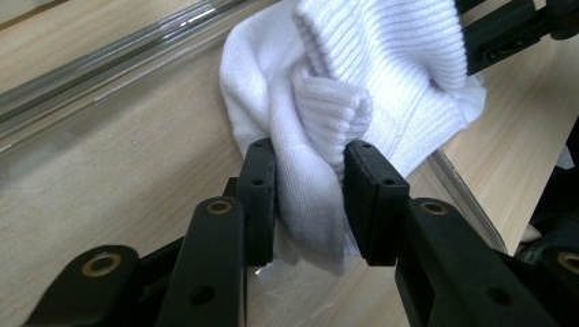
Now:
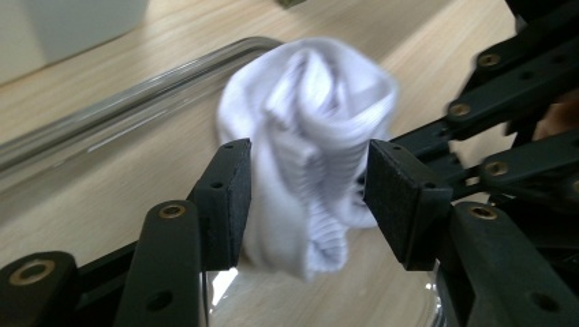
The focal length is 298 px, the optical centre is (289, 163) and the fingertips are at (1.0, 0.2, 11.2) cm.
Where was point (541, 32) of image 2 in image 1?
out of view
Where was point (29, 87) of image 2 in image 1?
[24, 33]
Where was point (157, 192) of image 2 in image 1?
[172, 152]
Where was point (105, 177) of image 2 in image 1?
[114, 134]
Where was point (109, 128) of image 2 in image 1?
[114, 77]
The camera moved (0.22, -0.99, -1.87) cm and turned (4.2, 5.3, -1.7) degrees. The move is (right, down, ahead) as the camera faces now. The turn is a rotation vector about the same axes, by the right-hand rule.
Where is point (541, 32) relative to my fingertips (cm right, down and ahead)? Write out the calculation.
Same point in image 1: out of view, so can't triangulate
Depth by eye ≈ 11.2 cm
Right of the camera = (x − centre x) × depth / focal length = (541 − 289) × 11.2 / 298 = 9.5 cm
Down from the camera = (y − centre y) × depth / focal length = (32 − 163) × 11.2 / 298 = -4.9 cm
Offset = (right, down, depth) − fingertips = (9.5, -4.9, 11.2) − (1.0, 0.2, 11.2) = (8.5, -5.1, 0.0) cm
Between the fingers? no
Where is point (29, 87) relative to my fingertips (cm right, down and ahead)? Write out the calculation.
Same point in image 1: (24, 33)
Lens distortion: small
With the camera's turn undone = (24, 33) rotated by (-4.2, -5.3, 1.7) degrees = (-16, 39)
Shift in y = 39 − 87 = -48 px
Pixels from centre = 39 − 163 = -124 px
Depth = (focal length × move down − pixels from centre × move ahead) / shift = (298 × (-0.99) − (-124) × (-1.87)) / (-48) = (-295.02 − 231.88) / (-48) = -526.9 / (-48) = 11.0 cm
Right of the camera = (x − centre x) × depth / focal length = (29 − 289) × 11.0 / 298 = -9.6 cm
Down from the camera = (y − centre y) × depth / focal length = (87 − 163) × 11.0 / 298 = -2.8 cm
Offset = (right, down, depth) − fingertips = (-9.6, -2.8, 11.0) − (1.0, 0.2, 11.2) = (-10.6, -3.0, -0.2) cm
Between the fingers? no
